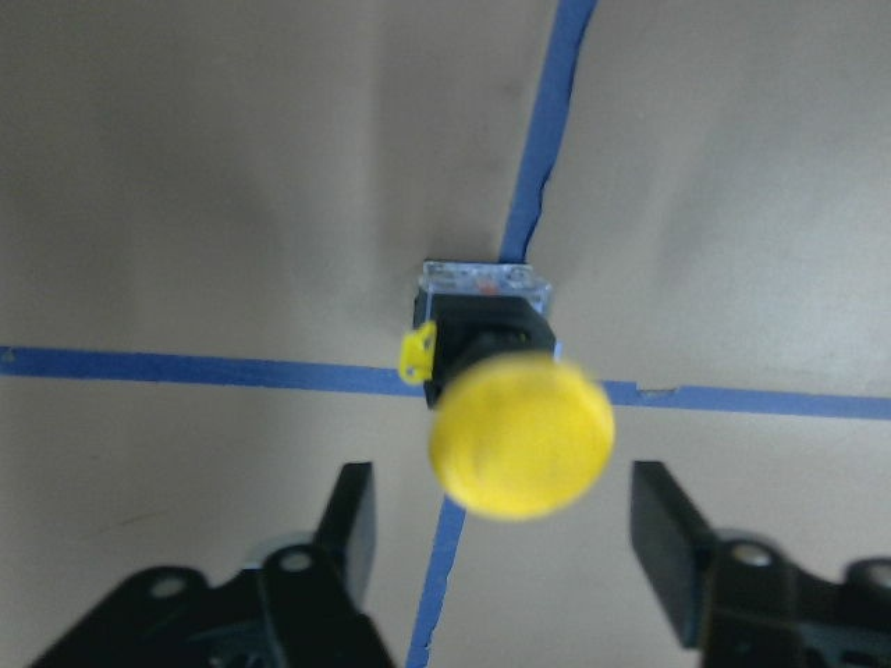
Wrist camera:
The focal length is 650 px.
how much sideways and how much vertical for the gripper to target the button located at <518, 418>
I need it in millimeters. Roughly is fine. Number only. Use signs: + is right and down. 1, -28
